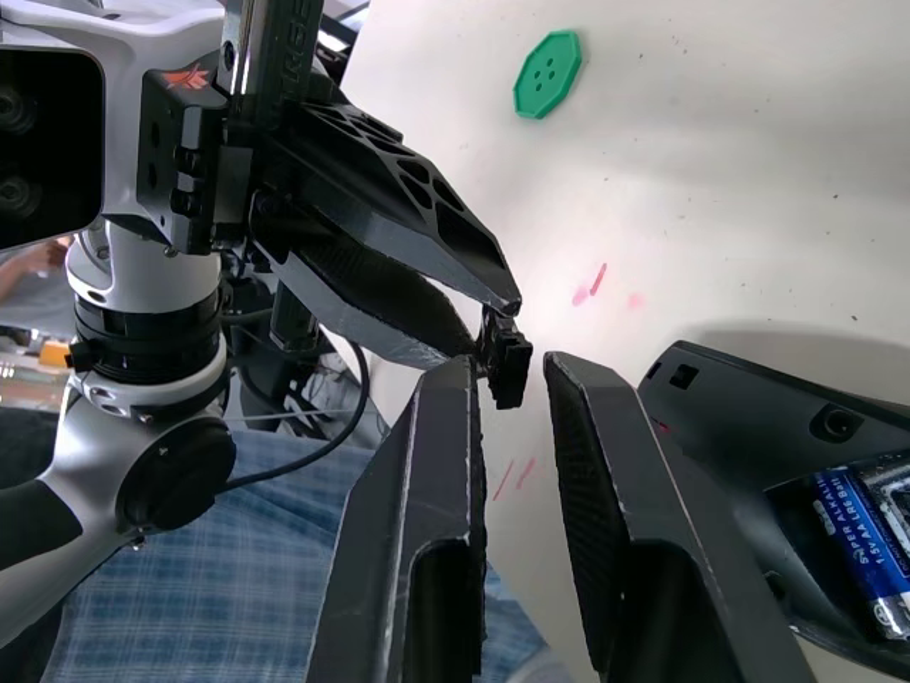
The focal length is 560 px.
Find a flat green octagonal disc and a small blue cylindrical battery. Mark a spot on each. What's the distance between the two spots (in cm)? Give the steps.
Flat green octagonal disc: at (548, 71), depth ≈ 28.2 cm
Small blue cylindrical battery: at (858, 534), depth ≈ 12.2 cm
Offset across the image ≈ 18.3 cm
Depth offset = 28.2 - 12.2 = 16.0 cm
Straight-line distance = √(offset across the image² + depth offset²) = √(18.3² + 16.0²) = 24.3 cm
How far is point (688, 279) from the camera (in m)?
0.197
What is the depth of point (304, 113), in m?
0.123
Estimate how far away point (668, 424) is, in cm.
16.4
